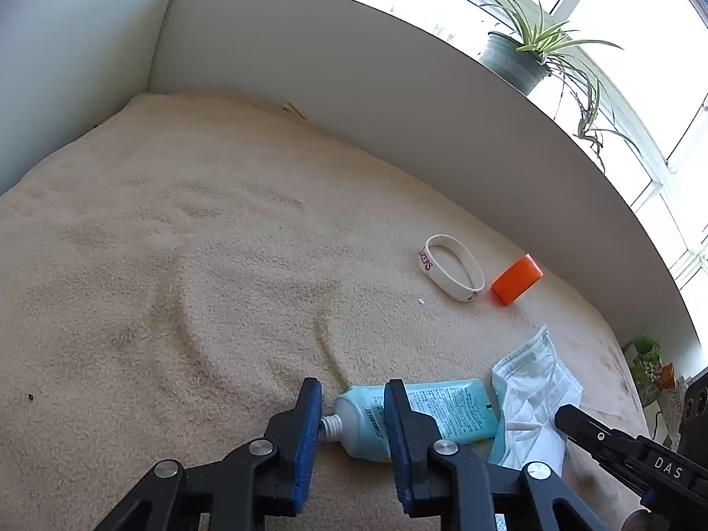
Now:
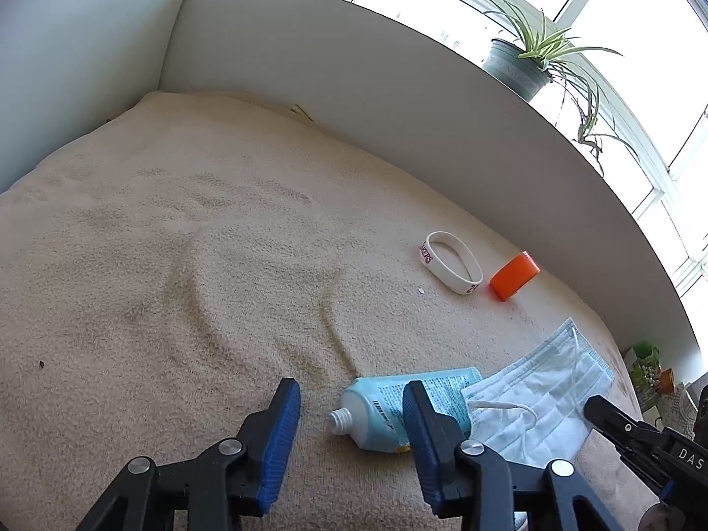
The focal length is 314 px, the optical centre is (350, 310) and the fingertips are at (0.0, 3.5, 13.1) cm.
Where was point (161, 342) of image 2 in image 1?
[149, 370]
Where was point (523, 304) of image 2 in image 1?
[526, 308]
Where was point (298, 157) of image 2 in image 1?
[291, 159]
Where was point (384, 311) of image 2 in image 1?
[383, 326]
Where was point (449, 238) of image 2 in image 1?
[449, 241]
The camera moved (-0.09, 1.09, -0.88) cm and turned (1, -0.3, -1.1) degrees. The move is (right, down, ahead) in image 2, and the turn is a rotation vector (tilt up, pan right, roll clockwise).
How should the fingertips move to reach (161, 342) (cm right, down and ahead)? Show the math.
In image 1: (149, 370)
Lens distortion: too large to triangulate
Depth by eye ≈ 11.3 cm
Right of the camera ≈ -7.9 cm
Down from the camera ≈ 1.3 cm
Offset = (right, down, depth) - fingertips = (-7.9, 1.3, 11.3) - (0.0, 3.5, 13.1) = (-7.9, -2.2, -1.8) cm
Would the fingertips close on that exact spot? no
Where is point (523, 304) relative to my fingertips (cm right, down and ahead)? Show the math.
In image 1: (526, 308)
Lens distortion: large, but it mostly cancels out here
Without the rotation = (526, 308) rotated by (-1, 0.3, 1.1) degrees = (528, 317)
Disparity in y = 317 - 304 = 13 px
Pixels from centre = 317 - 310 = 7 px
Depth = (focal length × move down - pixels from centre × move ahead) / disparity = (314 × 1.09 - 7 × (-0.88)) / 13 = (342.26 - (-6.16)) / 13 = 348.42 / 13 = 26.8 cm
Right of the camera ≈ 16.6 cm
Down from the camera ≈ -0.5 cm
Offset = (right, down, depth) - fingertips = (16.6, -0.5, 26.8) - (0.0, 3.5, 13.1) = (16.6, -4.0, 13.7) cm
Would the fingertips close on that exact spot? no
